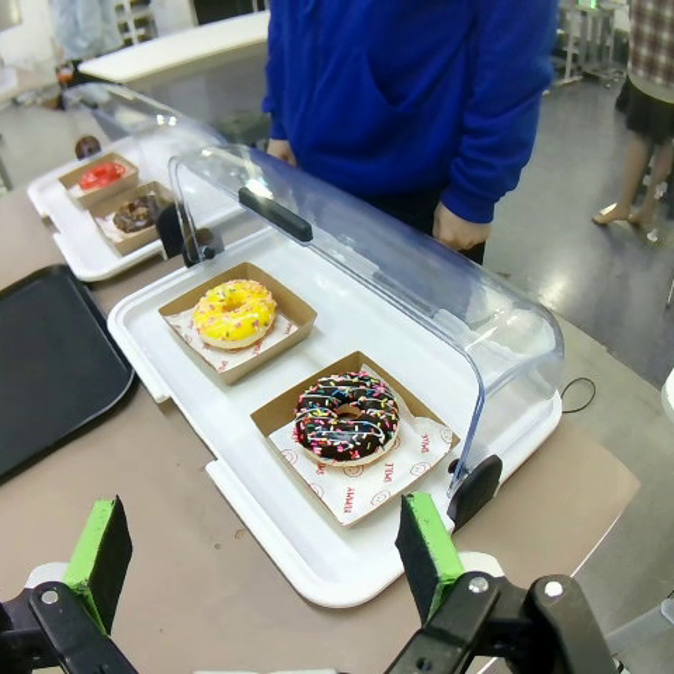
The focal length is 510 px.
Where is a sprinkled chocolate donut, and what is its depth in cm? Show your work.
Location: (346, 414)
Edge pixels: (296, 418), (398, 418)
Apparent size = 398 - 296 = 102 px
Real size ≈ 8.9 cm
Distance = focal length * real size / apparent size = 510 * 8.9 / 102 = 44.5 cm
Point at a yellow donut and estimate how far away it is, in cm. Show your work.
Location: (236, 312)
Edge pixels: (198, 332), (271, 296)
Apparent size = sqrt((271 - 198)^2 + (332 - 296)^2) = 81 px
Real size ≈ 9.0 cm
Distance = focal length * real size / apparent size = 510 * 9.0 / 81 = 56.7 cm
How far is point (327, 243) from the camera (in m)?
0.36
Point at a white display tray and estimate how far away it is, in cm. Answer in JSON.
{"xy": [337, 565], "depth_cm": 38.4}
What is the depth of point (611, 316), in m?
1.62
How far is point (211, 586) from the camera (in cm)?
38.4
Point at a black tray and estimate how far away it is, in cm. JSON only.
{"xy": [28, 368], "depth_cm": 58.2}
